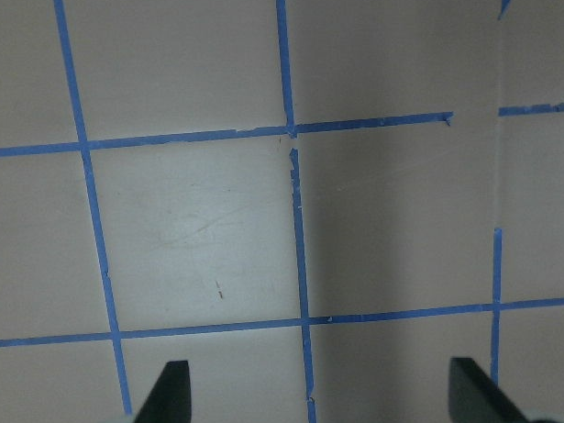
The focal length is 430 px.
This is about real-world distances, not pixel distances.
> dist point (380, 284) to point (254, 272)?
15.5 centimeters
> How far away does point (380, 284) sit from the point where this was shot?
52.3 centimeters
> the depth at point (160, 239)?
51.2 centimeters
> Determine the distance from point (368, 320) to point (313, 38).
34.0 centimeters
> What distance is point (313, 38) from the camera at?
46.6 centimeters
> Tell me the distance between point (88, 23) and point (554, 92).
52.0 centimeters
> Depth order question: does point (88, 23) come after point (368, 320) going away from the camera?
no
